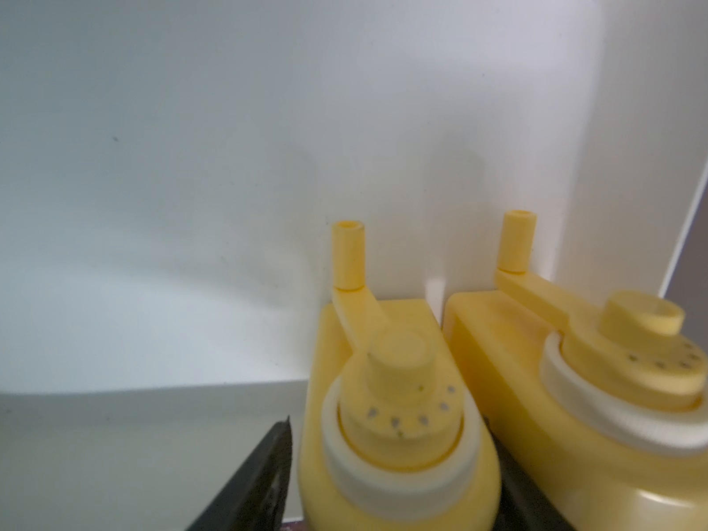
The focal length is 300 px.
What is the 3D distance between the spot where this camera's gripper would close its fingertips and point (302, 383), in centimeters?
5.8

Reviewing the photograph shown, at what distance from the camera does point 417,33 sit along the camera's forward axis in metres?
0.10

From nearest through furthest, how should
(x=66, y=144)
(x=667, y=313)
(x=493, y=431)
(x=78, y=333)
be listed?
(x=667, y=313) → (x=493, y=431) → (x=66, y=144) → (x=78, y=333)

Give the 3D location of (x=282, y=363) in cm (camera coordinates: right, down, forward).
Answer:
(-3.2, 4.2, 14.0)

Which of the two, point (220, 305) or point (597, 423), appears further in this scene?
point (220, 305)

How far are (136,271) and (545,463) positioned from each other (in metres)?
0.15

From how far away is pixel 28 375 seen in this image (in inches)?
5.41

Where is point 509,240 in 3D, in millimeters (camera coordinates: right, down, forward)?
(56, -8, 103)

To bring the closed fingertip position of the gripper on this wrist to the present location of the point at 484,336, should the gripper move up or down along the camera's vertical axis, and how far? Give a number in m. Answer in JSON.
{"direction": "up", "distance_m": 0.028}

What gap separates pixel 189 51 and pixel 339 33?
0.05 metres

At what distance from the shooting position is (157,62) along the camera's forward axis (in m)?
0.10

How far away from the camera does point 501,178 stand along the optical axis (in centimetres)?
11.4

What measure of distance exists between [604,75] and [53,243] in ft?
0.69

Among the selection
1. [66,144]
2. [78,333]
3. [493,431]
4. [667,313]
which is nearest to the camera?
[667,313]

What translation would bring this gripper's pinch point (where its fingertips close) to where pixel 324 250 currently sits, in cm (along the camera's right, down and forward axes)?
(-1.9, -5.6, 2.7)

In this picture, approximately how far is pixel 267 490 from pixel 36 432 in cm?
13.4

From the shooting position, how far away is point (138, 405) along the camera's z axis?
5.62 inches

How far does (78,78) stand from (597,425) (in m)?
0.17

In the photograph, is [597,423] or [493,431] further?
[493,431]

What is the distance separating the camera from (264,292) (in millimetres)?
128

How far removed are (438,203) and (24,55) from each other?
14.0cm

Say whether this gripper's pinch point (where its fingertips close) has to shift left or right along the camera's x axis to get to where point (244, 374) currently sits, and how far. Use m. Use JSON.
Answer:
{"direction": "left", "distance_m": 0.057}

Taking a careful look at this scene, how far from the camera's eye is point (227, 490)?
6.9 centimetres

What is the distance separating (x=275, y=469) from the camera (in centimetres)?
8.1

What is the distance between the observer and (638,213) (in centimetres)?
9.3

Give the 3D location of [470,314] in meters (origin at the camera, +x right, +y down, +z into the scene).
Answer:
(0.044, 0.017, 0.108)
